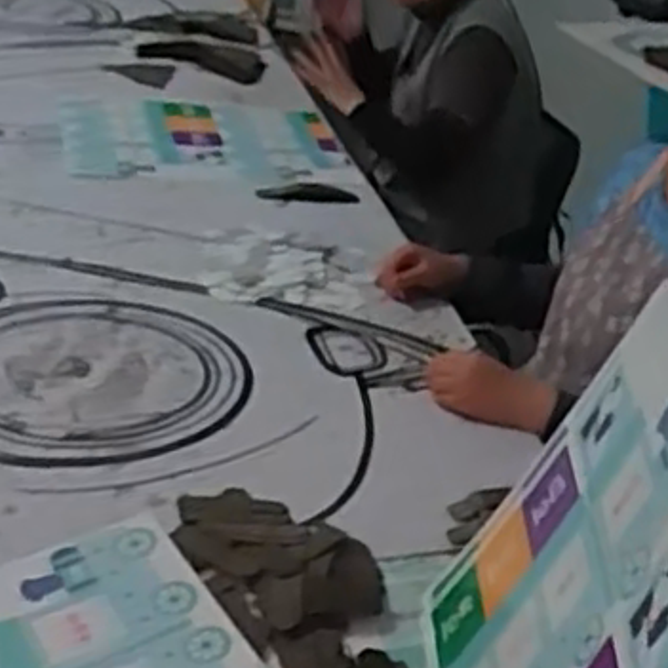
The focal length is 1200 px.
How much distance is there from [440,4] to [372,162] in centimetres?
32.4

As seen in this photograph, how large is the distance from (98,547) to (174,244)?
2.549 ft

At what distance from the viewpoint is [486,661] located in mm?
920

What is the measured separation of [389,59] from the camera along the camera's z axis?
2532 mm

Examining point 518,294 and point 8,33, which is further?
point 8,33

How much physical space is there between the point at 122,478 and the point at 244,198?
792 millimetres

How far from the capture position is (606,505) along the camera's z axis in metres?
0.851

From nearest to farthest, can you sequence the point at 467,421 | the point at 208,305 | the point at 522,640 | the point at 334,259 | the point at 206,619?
the point at 522,640
the point at 206,619
the point at 467,421
the point at 208,305
the point at 334,259

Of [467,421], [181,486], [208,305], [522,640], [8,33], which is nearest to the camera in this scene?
[522,640]

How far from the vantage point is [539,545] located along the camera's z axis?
92.9 cm

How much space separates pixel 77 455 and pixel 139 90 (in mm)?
1284

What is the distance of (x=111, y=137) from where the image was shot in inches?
86.84

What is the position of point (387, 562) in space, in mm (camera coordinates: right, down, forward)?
(51, 220, 1144)

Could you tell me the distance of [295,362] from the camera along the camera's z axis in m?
1.488

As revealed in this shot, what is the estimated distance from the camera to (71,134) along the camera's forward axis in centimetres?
218.8

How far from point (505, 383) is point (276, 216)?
2.019ft

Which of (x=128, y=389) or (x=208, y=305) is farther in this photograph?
(x=208, y=305)

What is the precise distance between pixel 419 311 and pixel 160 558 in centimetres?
69.0

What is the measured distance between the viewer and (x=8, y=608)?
103.4 centimetres

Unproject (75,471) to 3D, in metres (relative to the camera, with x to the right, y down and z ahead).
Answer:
(-0.258, 0.140, 1.241)

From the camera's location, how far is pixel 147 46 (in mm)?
2657

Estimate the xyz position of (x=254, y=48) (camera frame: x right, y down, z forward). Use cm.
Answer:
(-16.5, -61.3, 271.5)

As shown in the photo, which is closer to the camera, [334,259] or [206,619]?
[206,619]
